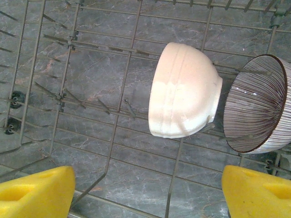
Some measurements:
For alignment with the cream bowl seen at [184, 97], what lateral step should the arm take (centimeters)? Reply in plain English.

The side-to-side move that centers the gripper on the cream bowl seen at [184, 97] is 3.4 centimeters to the right.

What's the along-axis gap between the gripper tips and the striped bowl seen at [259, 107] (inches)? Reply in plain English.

To be level with the striped bowl seen at [259, 107], the gripper must still advance 5.5 inches.

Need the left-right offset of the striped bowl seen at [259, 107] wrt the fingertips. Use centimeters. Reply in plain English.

The horizontal offset in the image from the tool tip to the striped bowl seen at [259, 107] is 14.6 centimeters to the right.

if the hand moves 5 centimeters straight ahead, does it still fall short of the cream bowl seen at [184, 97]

yes

